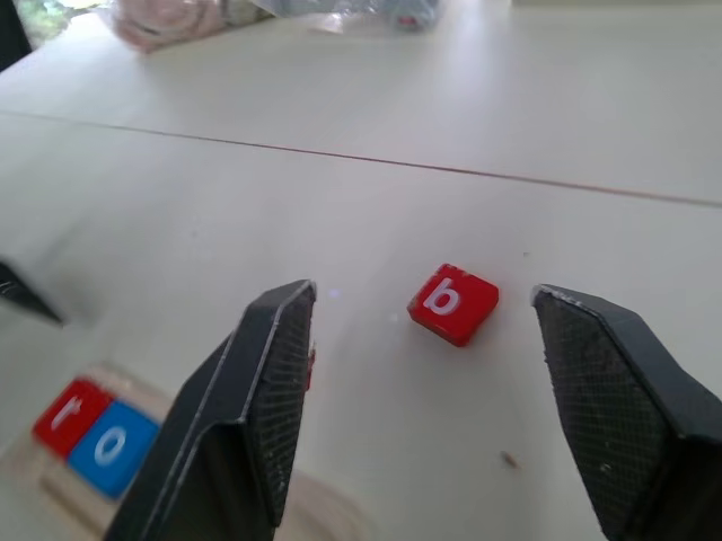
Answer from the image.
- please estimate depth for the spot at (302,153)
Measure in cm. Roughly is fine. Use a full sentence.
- Along the camera's viewing axis, the spot at (302,153) is 29 centimetres out.
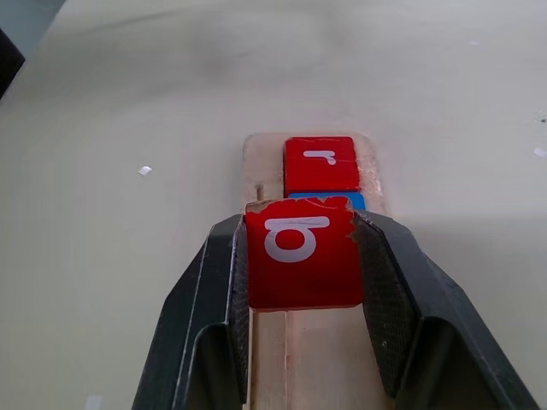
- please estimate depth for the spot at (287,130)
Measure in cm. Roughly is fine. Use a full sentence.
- Along the camera's viewing axis, the spot at (287,130) is 17 centimetres out.
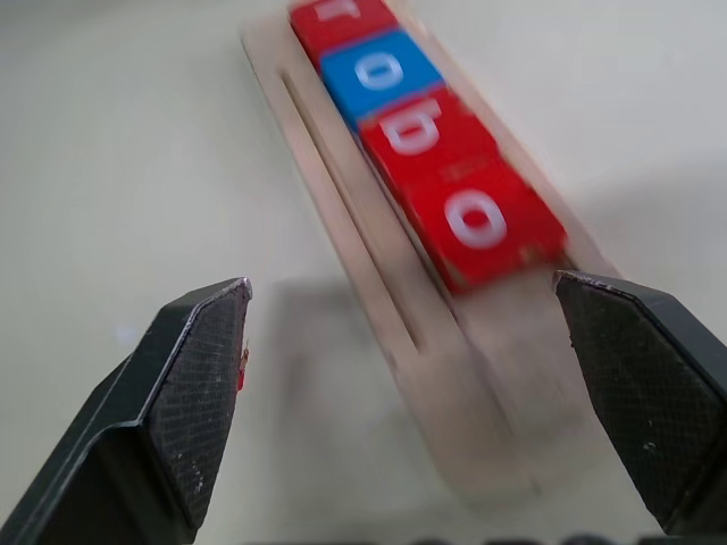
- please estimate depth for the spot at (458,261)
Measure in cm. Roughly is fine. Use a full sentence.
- Along the camera's viewing axis, the spot at (458,261) is 11 centimetres out.
